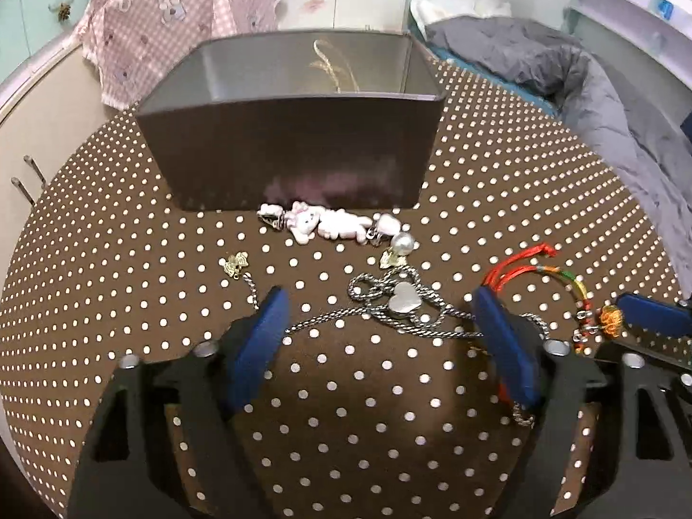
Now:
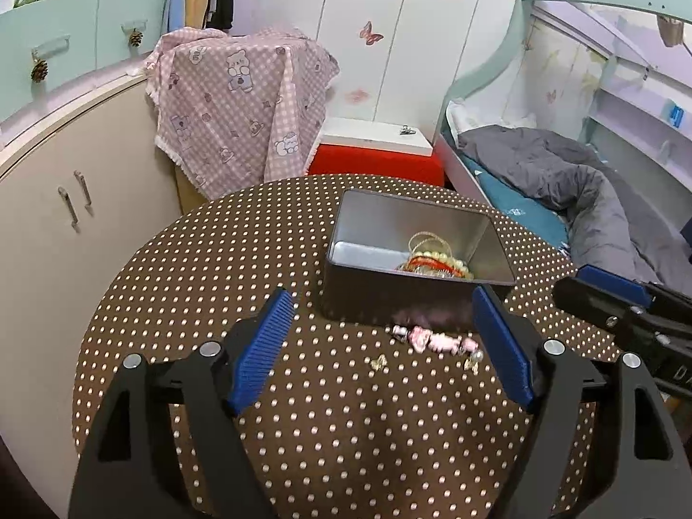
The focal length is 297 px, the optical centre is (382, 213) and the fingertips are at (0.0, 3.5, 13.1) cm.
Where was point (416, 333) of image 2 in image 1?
[295, 212]
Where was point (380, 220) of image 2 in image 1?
[264, 65]
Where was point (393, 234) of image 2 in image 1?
[282, 78]
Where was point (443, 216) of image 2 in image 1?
[352, 44]
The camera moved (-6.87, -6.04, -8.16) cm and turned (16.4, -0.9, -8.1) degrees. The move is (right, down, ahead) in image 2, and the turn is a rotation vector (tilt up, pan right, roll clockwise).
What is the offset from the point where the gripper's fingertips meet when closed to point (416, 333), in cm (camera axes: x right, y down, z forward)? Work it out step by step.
Same point in image 1: (295, 212)
Lens distortion: small
Without the rotation = (295, 212) rotated by (-16.4, 0.9, 8.1) degrees = (292, 286)
Parallax in x = 292 - 416 = -124 px
Pixels from centre = 292 - 382 = -90 px
Depth = (focal length * move right - pixels from centre * move ahead) / parallax = (297 * (-6.87) - (-90) * (-8.16)) / (-124) = (-2040.39 - 734.4) / (-124) = -2774.79 / (-124) = 22.4 cm
Right of the camera ≈ 2.7 cm
Down from the camera ≈ 9.6 cm
From the fingertips = (right, down, depth) - fingertips = (2.7, 9.6, 22.4) - (0.0, 3.5, 13.1) = (2.7, 6.1, 9.3) cm
Between the fingers? no
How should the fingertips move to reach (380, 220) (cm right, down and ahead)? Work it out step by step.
Same point in image 1: (264, 65)
Lens distortion: too large to triangulate
Estimated depth ≈ 27.5 cm
Right of the camera = (x - centre x) * depth / focal length = (380 - 382) * 27.5 / 297 = -0.2 cm
Down from the camera = (y - centre y) * depth / focal length = (220 - 213) * 27.5 / 297 = 0.6 cm
From the fingertips = (right, down, depth) - fingertips = (-0.2, 0.6, 27.5) - (0.0, 3.5, 13.1) = (-0.2, -2.9, 14.4) cm
Between the fingers? no
